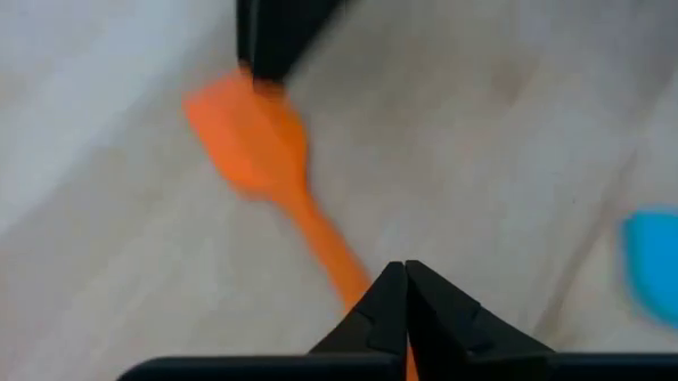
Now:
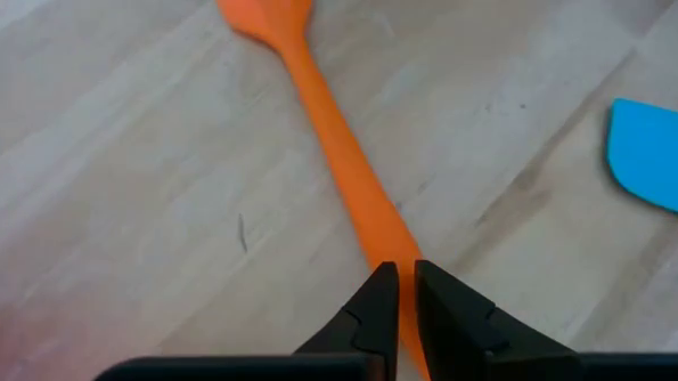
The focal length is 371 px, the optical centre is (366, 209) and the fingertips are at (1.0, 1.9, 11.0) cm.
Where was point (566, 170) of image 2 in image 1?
[594, 300]
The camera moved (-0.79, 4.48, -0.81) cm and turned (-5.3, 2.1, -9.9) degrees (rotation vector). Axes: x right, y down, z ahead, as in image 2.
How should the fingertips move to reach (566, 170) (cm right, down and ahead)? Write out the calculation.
Same point in image 1: (594, 300)
Lens distortion: small
Corrected for the turn = (594, 300) rotated by (5.3, -2.1, 9.9) degrees = (556, 298)
Shift in y = 298 − 170 = 128 px
Pixels from centre = 298 − 209 = 89 px
Depth = (focal length × move down − pixels from centre × move ahead) / shift = (371 × 4.48 − 89 × (-0.81)) / 128 = (1662.08 − (-72.09)) / 128 = 1734.17 / 128 = 13.5 cm
Right of the camera = (x − centre x) × depth / focal length = (566 − 366) × 13.5 / 371 = 7.3 cm
Down from the camera = (y − centre y) × depth / focal length = (170 − 209) × 13.5 / 371 = -1.4 cm
Offset = (right, down, depth) − fingertips = (7.3, -1.4, 13.5) − (1.0, 1.9, 11.0) = (6.3, -3.3, 2.5) cm
Between the fingers? no
